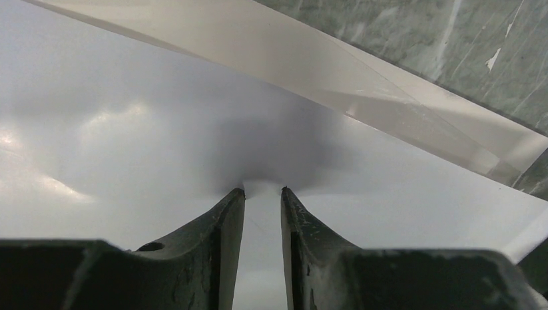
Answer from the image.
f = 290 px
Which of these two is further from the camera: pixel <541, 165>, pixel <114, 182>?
Seen from the camera, of pixel <541, 165> and pixel <114, 182> the further one is pixel <541, 165>.
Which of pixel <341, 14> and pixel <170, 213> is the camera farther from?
Checking pixel <341, 14> against pixel <170, 213>, the farther from the camera turns out to be pixel <170, 213>.
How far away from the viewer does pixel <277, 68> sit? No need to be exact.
The distance from the camera to pixel <277, 68> is 5 inches.
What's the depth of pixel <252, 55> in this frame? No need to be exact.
Pixel <252, 55> appears at a camera distance of 5 inches.
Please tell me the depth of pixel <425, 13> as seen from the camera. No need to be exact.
Pixel <425, 13> lies at roughly 5 inches from the camera.
